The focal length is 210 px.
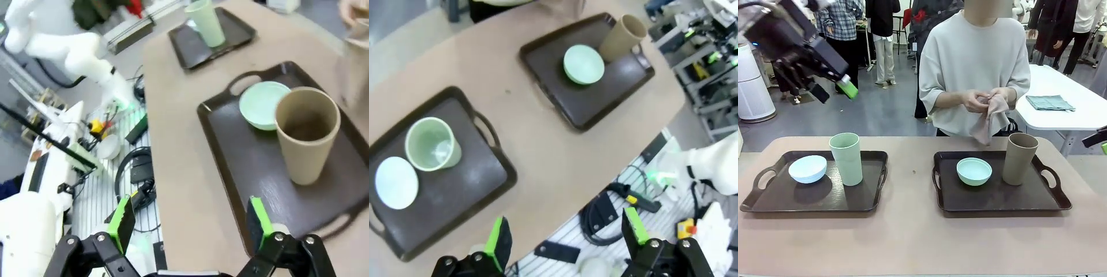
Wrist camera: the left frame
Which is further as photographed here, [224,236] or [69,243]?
[224,236]

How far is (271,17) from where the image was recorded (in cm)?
63.2

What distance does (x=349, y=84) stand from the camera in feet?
1.216

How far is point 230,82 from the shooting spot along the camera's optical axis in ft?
1.651

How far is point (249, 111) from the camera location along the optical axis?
1.355 feet

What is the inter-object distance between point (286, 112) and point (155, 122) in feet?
1.336

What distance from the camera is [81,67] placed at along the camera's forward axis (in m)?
0.728

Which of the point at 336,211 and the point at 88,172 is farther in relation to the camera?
the point at 88,172

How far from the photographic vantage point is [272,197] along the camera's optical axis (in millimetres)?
346

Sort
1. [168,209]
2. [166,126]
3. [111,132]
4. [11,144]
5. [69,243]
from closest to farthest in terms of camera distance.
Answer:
1. [69,243]
2. [168,209]
3. [166,126]
4. [111,132]
5. [11,144]

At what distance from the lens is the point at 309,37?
50.0cm

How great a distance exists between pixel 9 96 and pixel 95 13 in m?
2.314

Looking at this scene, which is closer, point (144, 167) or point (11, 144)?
point (144, 167)

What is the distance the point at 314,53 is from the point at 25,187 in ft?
5.309

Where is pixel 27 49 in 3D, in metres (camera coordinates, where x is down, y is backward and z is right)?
(-0.395, -0.626, -0.671)

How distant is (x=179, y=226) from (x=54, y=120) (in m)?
0.919

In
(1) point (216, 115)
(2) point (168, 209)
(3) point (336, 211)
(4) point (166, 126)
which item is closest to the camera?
(3) point (336, 211)

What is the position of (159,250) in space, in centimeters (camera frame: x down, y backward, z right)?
(29.7, -52.6, -7.8)

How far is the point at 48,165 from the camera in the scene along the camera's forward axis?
0.993 meters

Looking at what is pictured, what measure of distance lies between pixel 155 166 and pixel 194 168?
115 millimetres

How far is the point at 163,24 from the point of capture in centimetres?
342.9

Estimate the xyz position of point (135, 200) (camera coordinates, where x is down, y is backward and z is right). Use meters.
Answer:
(0.179, -0.622, -0.161)

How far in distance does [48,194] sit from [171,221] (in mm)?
790
